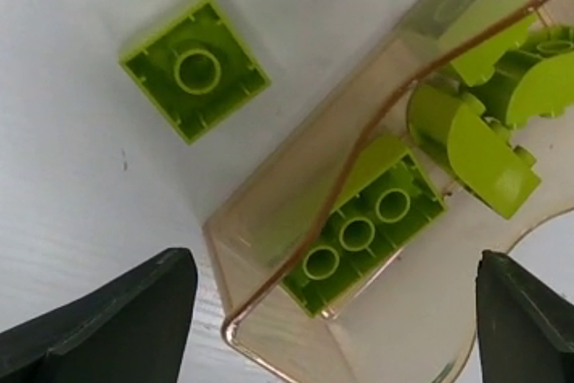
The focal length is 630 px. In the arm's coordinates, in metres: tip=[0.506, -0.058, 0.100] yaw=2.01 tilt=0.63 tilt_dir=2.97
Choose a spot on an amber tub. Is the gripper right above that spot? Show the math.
Amber tub: at (364, 361)
Where the gripper would land: (240, 160)
Offset right in the picture ≈ 0.037 m
Offset up in the picture ≈ -0.076 m
Picture right, in the arm's axes = (cos(yaw), sin(yaw)) = (cos(2.01), sin(2.01)) = (-0.425, 0.905)
Picture up, in the arm's axes = (-sin(yaw), cos(yaw)) = (-0.905, -0.425)
Move = offset right × picture right + offset up × picture up = 0.037 × (-0.425, 0.905) + (-0.076) × (-0.905, -0.425) = (0.053, 0.066) m
Target = tip + move = (0.506, -0.058) + (0.053, 0.066) = (0.559, 0.008) m
Length of the move = √(0.053² + 0.066²) = 0.085 m
Lined up (within 0.02 m)? 0.085 ≥ 0.02, so no
